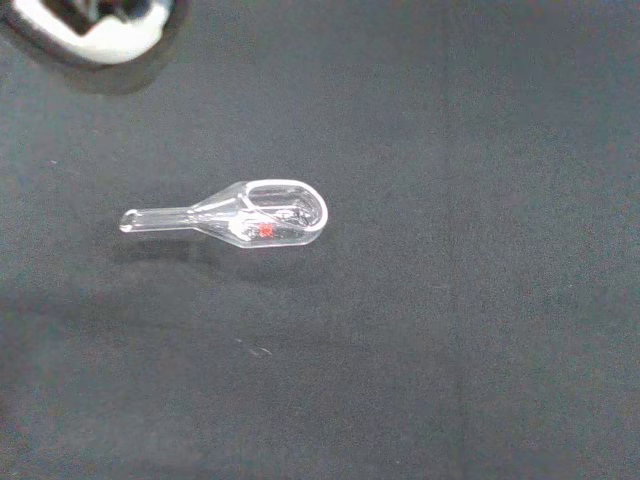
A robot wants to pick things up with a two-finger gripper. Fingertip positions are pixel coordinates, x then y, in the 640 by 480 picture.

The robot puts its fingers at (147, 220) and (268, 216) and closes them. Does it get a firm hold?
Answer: No

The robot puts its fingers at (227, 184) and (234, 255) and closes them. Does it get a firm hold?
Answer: Yes

